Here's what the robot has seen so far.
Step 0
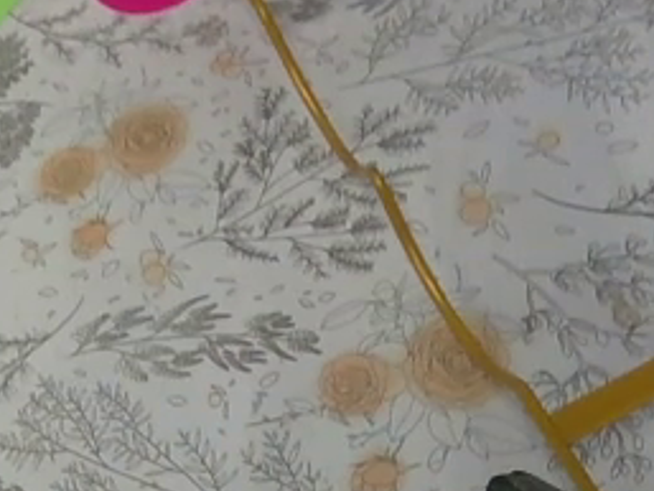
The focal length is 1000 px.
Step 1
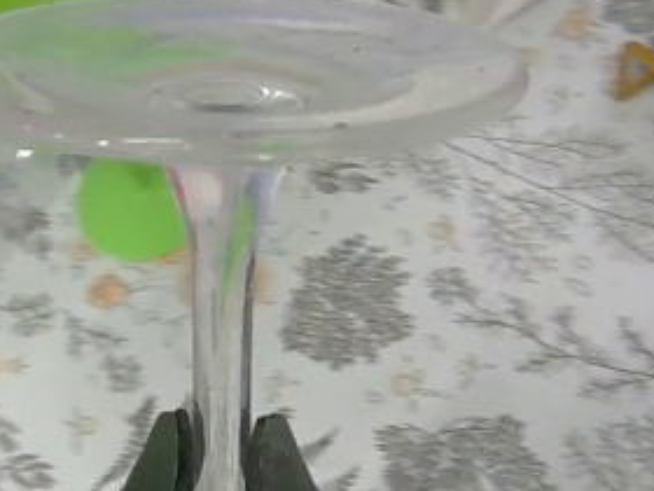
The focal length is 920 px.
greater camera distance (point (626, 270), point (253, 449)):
Point (626, 270).
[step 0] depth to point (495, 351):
0.393 meters.
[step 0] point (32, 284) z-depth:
0.446 meters.
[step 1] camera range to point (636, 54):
0.421 meters.
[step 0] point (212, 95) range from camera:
0.474 meters.
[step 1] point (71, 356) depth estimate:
0.420 meters.
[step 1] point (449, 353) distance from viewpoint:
0.391 meters.
